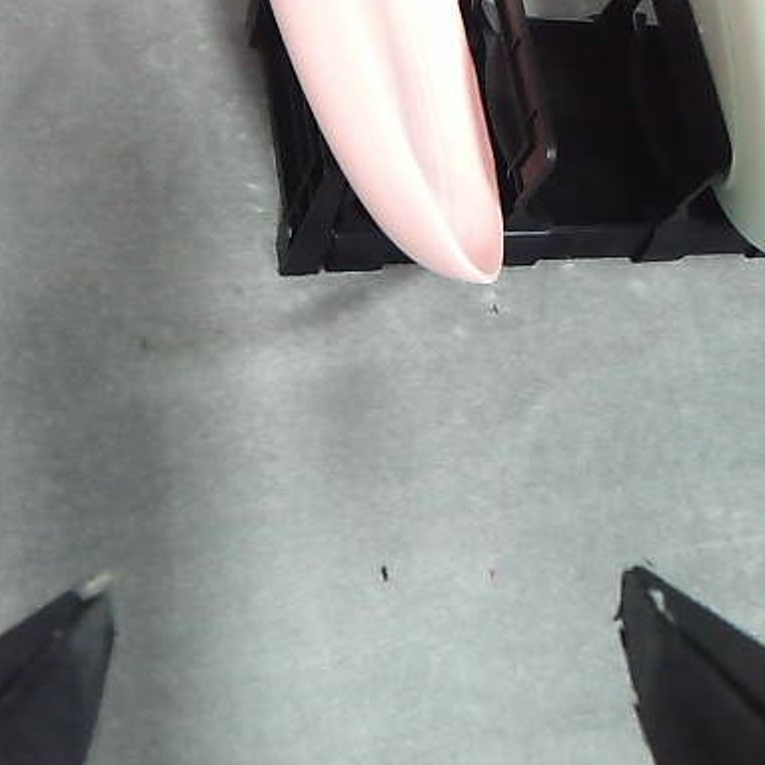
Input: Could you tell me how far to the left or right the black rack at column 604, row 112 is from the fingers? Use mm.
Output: right 105
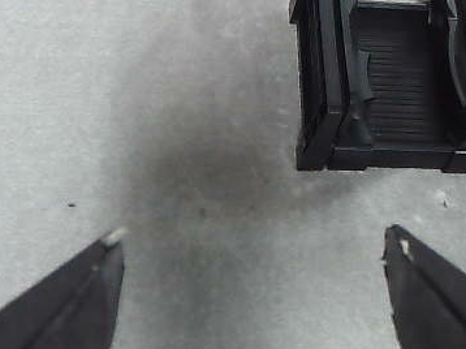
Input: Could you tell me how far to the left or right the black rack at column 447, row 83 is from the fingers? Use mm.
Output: right 120
